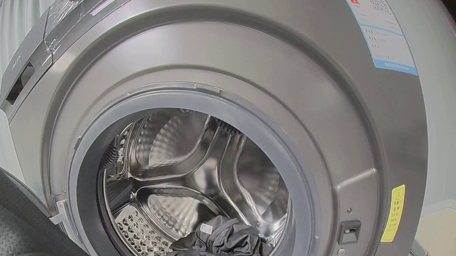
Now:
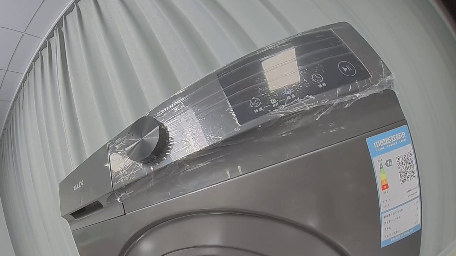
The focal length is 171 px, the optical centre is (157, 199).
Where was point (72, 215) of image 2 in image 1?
[8, 99]
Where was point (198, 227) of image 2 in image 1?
[132, 48]
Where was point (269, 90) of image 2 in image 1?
out of view
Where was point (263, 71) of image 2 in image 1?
out of view
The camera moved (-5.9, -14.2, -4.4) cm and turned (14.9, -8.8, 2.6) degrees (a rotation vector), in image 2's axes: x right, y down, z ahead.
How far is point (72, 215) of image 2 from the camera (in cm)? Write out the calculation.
In image 1: (8, 99)
Lens distortion: too large to triangulate
Depth by eye ≈ 36.0 cm
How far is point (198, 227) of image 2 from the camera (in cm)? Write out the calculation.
In image 1: (132, 48)
Lens distortion: too large to triangulate
Depth by eye ≈ 21.1 cm
